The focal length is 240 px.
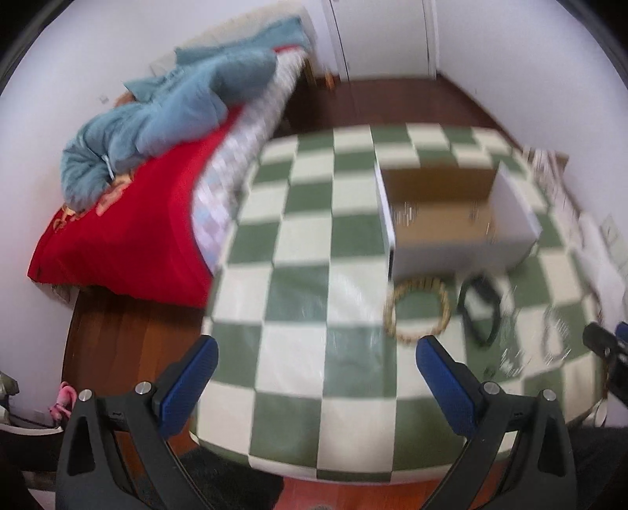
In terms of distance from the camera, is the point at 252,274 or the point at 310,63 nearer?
the point at 252,274

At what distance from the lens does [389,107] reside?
4.329 ft

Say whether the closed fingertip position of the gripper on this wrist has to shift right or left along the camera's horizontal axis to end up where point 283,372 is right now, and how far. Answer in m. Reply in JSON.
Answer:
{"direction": "left", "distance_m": 0.035}

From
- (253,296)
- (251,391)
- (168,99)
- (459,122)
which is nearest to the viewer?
(251,391)

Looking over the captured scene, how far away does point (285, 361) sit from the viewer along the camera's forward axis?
0.812 feet

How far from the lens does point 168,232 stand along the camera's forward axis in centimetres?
41.0

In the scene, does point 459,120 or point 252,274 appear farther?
point 459,120

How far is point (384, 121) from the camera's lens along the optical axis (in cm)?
123.3

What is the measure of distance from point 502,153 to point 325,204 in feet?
1.252

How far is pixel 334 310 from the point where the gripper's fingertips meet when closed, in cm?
13.7

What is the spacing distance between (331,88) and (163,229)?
6.568 feet

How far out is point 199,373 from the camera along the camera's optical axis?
8.5 cm

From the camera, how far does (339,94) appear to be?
1561mm

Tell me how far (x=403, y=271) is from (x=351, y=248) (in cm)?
7.9

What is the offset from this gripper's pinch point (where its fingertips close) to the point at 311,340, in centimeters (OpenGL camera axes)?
(-0.5, -4.6, -12.3)

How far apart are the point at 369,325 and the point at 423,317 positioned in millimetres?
60

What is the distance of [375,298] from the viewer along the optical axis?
0.860 feet

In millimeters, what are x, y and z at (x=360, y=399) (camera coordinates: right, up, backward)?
(44, -132, -211)

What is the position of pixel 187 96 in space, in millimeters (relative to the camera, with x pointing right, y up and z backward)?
(-303, 399, -399)

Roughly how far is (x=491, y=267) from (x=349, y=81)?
2261 millimetres

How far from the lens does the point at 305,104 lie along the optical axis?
1563 millimetres

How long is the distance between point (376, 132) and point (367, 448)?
0.516 m

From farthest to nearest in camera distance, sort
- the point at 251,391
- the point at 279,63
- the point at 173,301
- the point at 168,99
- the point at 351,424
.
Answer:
the point at 279,63
the point at 173,301
the point at 168,99
the point at 251,391
the point at 351,424

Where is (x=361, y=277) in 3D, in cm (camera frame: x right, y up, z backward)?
(5.3, -1.3, -27.8)

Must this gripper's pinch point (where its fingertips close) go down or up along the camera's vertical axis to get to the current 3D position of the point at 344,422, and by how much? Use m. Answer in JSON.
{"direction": "down", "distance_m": 0.121}

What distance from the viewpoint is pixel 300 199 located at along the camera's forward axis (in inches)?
14.38

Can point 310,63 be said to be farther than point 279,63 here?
Yes
